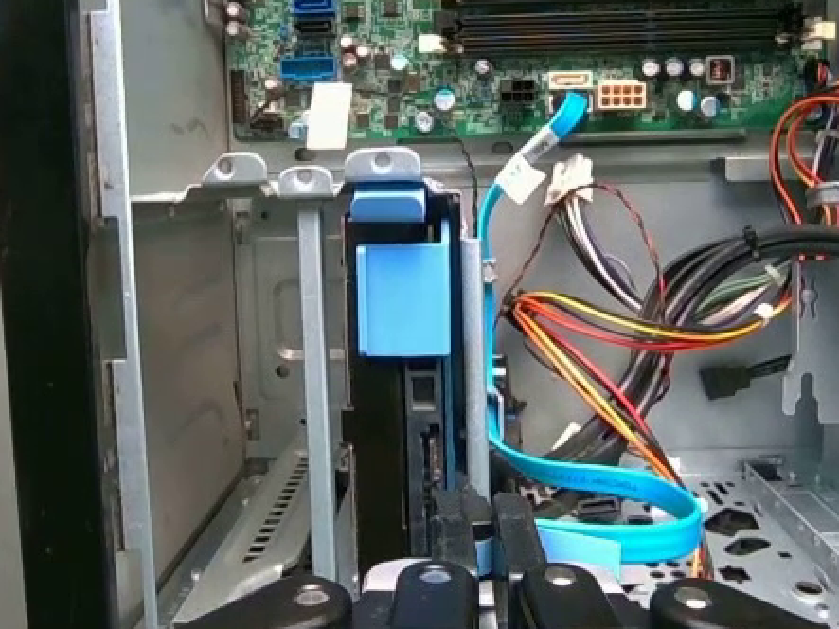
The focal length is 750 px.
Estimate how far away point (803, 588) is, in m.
0.235
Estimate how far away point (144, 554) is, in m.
0.169
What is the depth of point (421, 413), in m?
0.179
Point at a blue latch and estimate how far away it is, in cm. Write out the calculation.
Location: (404, 304)
Opposite edges: (403, 245), (403, 357)
Size in the image = 357 − 245 = 112 px
True size ≈ 2.6 cm
Distance = focal length × true size ÷ size in the image = 750 × 2.6 ÷ 112 = 17.4 cm
